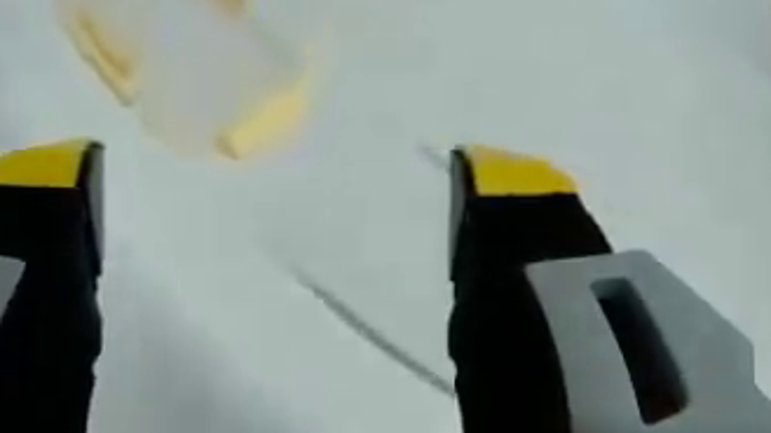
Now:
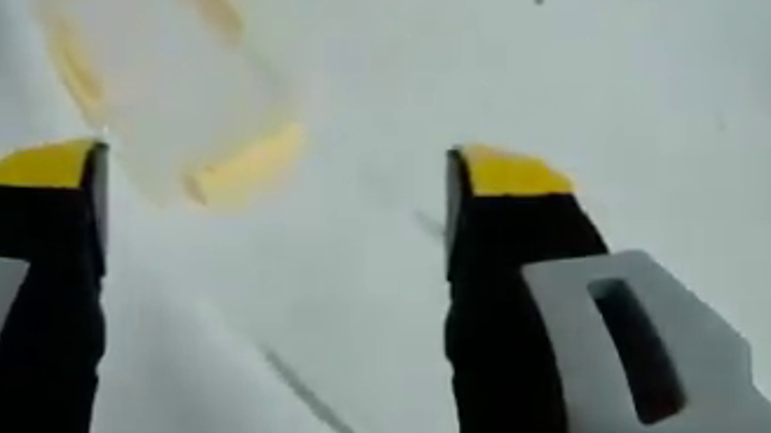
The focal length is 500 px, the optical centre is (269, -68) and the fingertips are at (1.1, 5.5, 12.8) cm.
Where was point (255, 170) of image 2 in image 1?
[273, 126]
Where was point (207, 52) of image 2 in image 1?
[216, 28]
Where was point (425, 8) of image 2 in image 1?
out of view
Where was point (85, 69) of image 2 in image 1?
[113, 52]
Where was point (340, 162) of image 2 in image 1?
[350, 112]
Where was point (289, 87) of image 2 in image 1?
[294, 54]
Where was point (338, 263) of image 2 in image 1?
[358, 196]
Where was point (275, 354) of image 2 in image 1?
[311, 280]
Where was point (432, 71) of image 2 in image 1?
[421, 32]
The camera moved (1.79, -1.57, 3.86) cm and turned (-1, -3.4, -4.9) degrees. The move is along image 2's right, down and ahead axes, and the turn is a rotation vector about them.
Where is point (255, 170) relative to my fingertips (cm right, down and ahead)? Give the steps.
Match in image 1: (273, 126)
Lens distortion: too large to triangulate
Depth: about 23.8 cm
Right of the camera: about -0.7 cm
Down from the camera: about 12.3 cm
From the fingertips = (right, down, depth) - fingertips = (-0.7, 12.3, 23.8) - (1.1, 5.5, 12.8) = (-1.8, 6.8, 11.0) cm
Between the fingers? no
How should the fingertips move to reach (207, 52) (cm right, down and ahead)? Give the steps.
Match in image 1: (216, 28)
Lens distortion: small
With the camera's turn undone = (216, 28) rotated by (1, 3.4, 4.9) degrees = (238, 15)
Shift in y = 15 - 52 = -37 px
Pixels from centre = 15 - (-68) = 83 px
Depth = (focal length * move down - pixels from centre * move ahead) / shift = (500 * (-1.57) - 83 * 3.86) / (-37) = (-785 - 320.38) / (-37) = -1105.38 / (-37) = 29.9 cm
Right of the camera: about -3.8 cm
Down from the camera: about 7.3 cm
From the fingertips = (right, down, depth) - fingertips = (-3.8, 7.3, 29.9) - (1.1, 5.5, 12.8) = (-4.9, 1.8, 17.1) cm
Between the fingers? no
